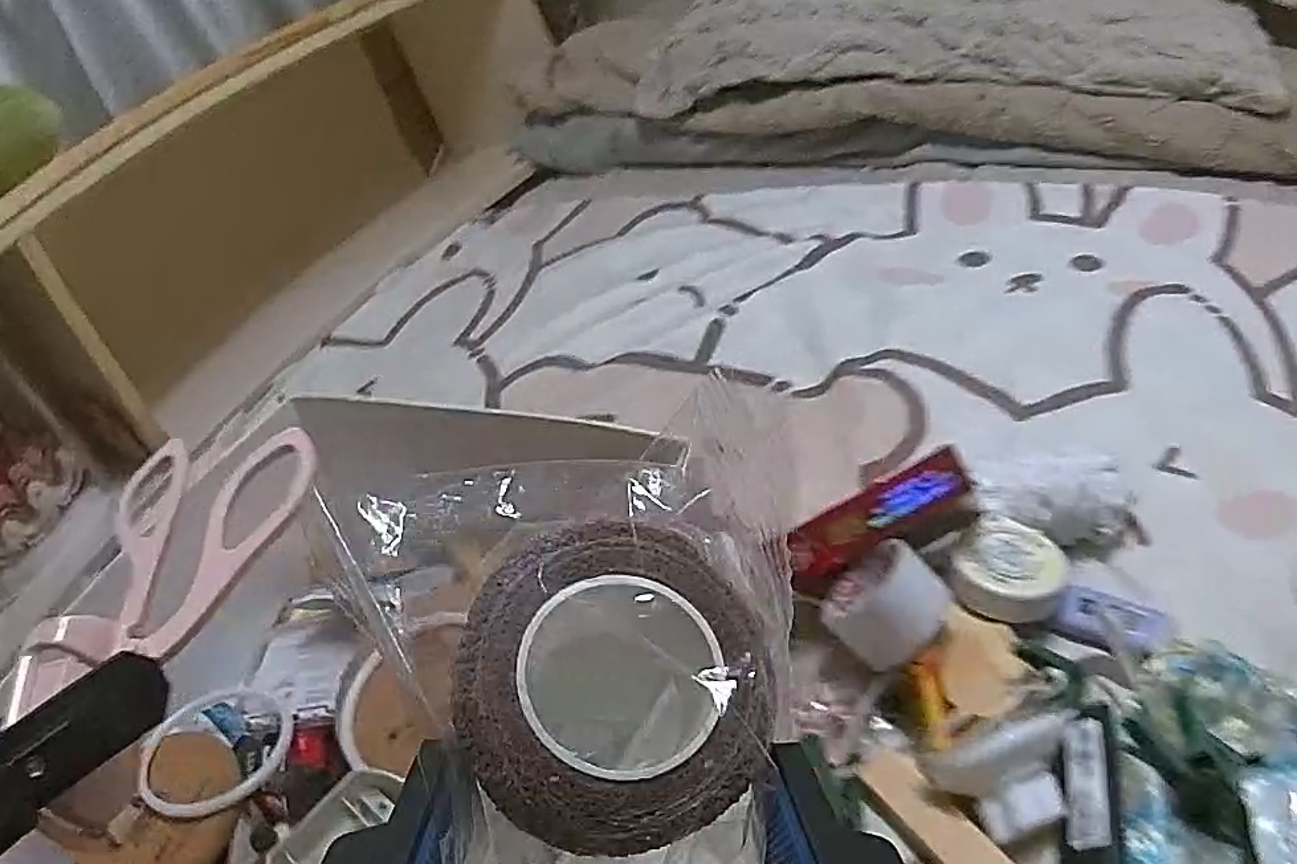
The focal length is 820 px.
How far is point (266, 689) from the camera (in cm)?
37.5
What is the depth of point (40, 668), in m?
0.161
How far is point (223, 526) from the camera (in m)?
0.202
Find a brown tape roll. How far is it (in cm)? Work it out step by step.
Pixel: (566, 806)
Edge pixels: (572, 528), (649, 849)
Size in pixels = √((649 − 572)² + (849 − 528)²) = 330 px
Physical size ≈ 4.5 cm
Depth = focal length × physical size ÷ size in pixels = 820 × 4.5 ÷ 330 = 11.2 cm
